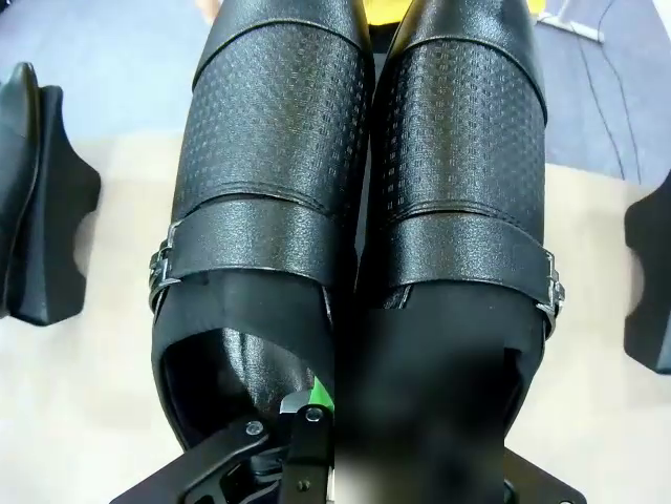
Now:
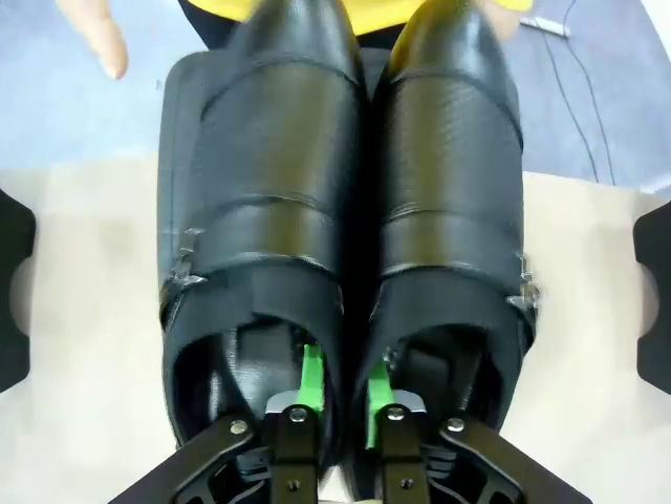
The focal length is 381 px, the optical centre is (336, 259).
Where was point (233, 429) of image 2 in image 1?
on the gripper
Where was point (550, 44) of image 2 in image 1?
[585, 49]
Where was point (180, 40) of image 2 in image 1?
hidden
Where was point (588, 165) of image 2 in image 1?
[616, 168]
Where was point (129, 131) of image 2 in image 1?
[177, 114]
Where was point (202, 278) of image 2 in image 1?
moved
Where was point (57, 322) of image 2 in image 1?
[114, 267]
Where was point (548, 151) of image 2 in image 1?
[577, 153]
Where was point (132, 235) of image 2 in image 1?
hidden
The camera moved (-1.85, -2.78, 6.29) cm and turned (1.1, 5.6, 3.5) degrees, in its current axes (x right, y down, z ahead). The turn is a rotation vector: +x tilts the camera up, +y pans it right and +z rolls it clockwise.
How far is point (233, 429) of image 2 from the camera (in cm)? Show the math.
Same point in image 1: it moves with the camera, so can't triangulate
Depth by eye ≈ 9.4 cm
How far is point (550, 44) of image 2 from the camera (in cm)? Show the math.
Same point in image 1: (585, 49)
Lens distortion: too large to triangulate
Depth by eye ≈ 117.0 cm
